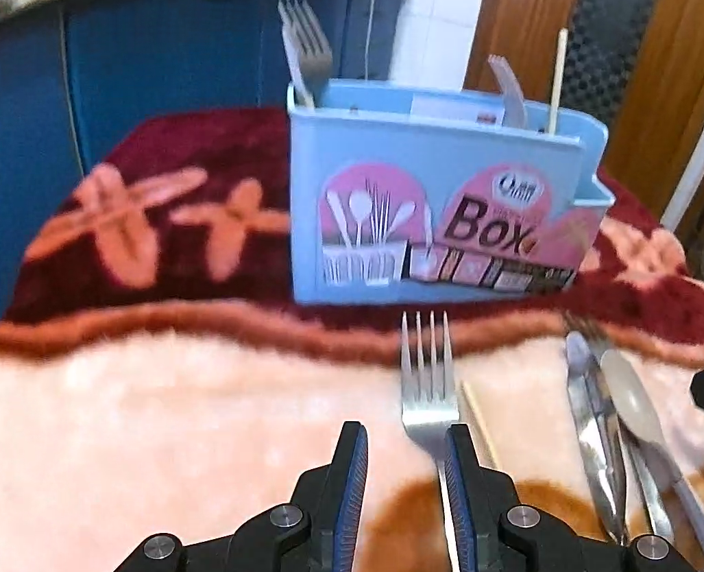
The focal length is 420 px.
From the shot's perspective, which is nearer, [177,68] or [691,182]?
[177,68]

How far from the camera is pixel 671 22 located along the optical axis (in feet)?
2.858

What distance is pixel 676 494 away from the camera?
0.144 meters

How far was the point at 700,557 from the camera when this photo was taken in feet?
0.381

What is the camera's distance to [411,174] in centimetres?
18.7

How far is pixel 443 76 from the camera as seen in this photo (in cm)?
142.3

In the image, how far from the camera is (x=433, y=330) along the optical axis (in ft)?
0.713

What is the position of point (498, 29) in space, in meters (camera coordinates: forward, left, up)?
(1.146, -0.443, 0.858)

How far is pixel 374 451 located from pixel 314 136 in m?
0.136

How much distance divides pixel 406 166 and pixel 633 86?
55.27 inches

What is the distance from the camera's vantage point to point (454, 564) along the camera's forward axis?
130mm

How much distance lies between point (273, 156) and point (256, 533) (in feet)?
1.124

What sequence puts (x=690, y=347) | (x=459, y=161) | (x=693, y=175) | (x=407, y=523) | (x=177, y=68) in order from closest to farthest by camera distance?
(x=407, y=523), (x=459, y=161), (x=690, y=347), (x=177, y=68), (x=693, y=175)

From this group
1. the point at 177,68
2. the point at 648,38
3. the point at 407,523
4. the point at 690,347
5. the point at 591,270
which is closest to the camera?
the point at 407,523

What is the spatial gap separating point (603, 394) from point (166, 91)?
796 mm

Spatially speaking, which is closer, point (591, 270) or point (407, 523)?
point (407, 523)

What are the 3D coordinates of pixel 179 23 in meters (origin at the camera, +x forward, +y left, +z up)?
(0.610, 0.323, 0.472)

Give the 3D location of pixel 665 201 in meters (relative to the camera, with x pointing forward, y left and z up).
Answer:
(1.222, -1.128, 0.342)

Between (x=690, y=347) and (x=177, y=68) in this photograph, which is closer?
(x=690, y=347)

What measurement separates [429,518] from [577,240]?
183 millimetres

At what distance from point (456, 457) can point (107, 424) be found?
158 millimetres

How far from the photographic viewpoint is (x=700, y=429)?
0.174 m

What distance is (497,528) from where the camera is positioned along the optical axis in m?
0.068
